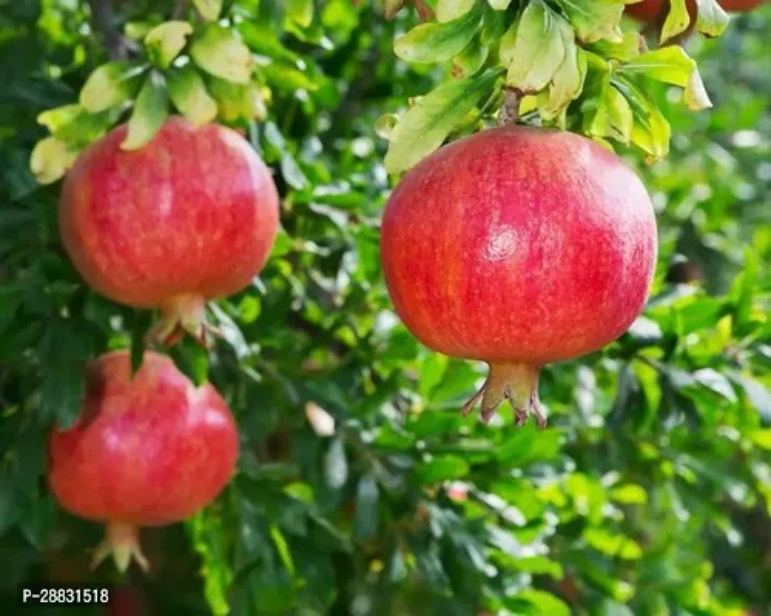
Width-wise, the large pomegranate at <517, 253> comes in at 91 millimeters.
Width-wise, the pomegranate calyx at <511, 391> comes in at 26 millimeters.
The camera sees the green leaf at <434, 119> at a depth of 759 millimeters.
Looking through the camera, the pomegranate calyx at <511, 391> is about 747 millimeters away.
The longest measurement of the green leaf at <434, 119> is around 51 millimeters.
